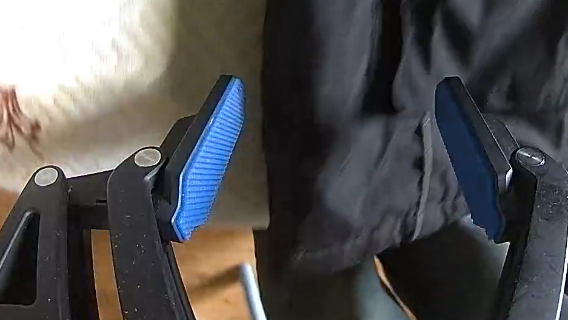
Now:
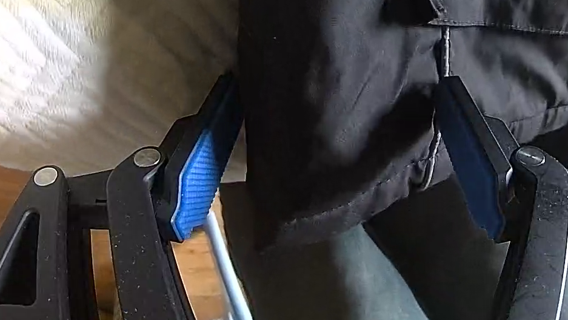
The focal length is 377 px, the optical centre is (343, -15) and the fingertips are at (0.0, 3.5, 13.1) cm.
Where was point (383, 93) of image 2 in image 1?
[369, 164]
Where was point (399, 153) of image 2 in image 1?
[388, 205]
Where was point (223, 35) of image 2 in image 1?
[252, 122]
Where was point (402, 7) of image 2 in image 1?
[380, 104]
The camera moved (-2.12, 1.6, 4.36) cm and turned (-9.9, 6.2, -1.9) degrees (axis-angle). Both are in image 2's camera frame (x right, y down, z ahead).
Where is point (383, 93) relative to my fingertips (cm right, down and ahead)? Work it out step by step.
Same point in image 1: (369, 164)
Lens distortion: large, but it has little effect on this depth
Without the rotation = (369, 164) rotated by (9.9, -6.2, 1.9) degrees = (323, 89)
Disparity in x = 323 - 383 = -60 px
Pixels from centre = 323 - 343 = -20 px
Depth = (focal length * move right - pixels from centre * move ahead) / disparity = (377 * (-2.12) - (-20) * 4.36) / (-60) = (-799.24 - (-87.2)) / (-60) = -712.04 / (-60) = 11.9 cm
Right of the camera = (x - centre x) * depth / focal length = (383 - 343) * 11.9 / 377 = 1.3 cm
Down from the camera = (y - centre y) * depth / focal length = (93 - (-15)) * 11.9 / 377 = 3.4 cm
Offset = (right, down, depth) - fingertips = (1.3, 3.4, 11.9) - (0.0, 3.5, 13.1) = (1.3, -0.1, -1.2) cm
Would closing now pinch that exact spot? yes
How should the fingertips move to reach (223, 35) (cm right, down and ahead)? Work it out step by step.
Same point in image 1: (252, 122)
Lens distortion: too large to triangulate
Estimated depth: about 12.1 cm
Right of the camera: about -4.0 cm
Down from the camera: about 1.7 cm
Offset = (right, down, depth) - fingertips = (-4.0, 1.7, 12.1) - (0.0, 3.5, 13.1) = (-4.0, -1.8, -1.0) cm
Would closing now pinch that exact spot? no
